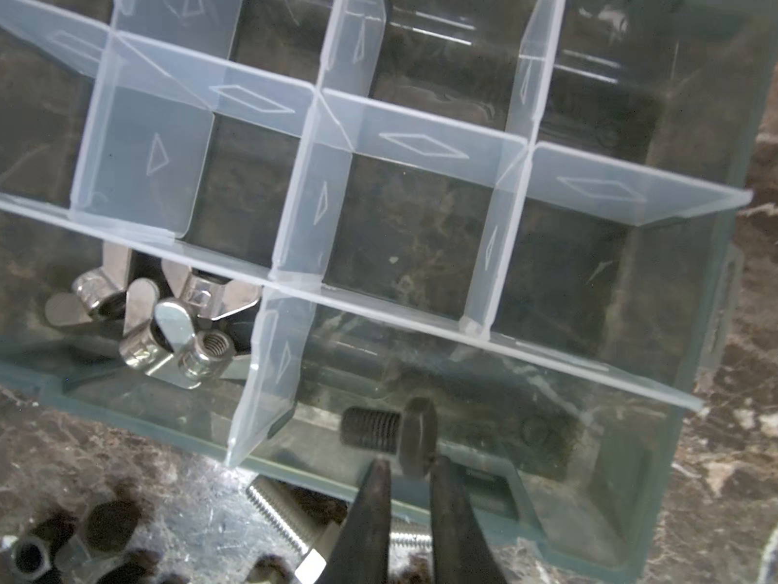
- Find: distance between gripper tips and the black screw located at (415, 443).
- 1.1 cm
